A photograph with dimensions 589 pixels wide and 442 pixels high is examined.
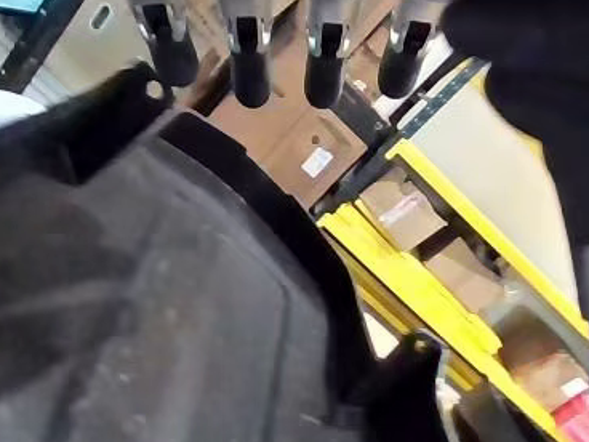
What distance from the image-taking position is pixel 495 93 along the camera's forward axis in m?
0.076

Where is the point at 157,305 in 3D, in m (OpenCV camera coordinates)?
(-0.062, 0.038, 0.225)

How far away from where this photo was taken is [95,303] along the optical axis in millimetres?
195

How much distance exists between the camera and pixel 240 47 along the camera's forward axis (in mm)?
173

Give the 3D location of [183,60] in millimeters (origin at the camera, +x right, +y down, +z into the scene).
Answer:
(-37, -53, 167)

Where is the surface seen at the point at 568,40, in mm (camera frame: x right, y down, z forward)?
(32, -21, 60)

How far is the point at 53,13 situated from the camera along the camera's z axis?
2.151 ft

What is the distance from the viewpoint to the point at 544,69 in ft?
0.211

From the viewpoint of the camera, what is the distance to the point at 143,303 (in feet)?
0.713

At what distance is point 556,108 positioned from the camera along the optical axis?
0.069m

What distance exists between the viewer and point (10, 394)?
0.149 m

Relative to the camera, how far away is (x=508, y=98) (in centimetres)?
7.4

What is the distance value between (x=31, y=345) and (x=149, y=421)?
0.167 feet
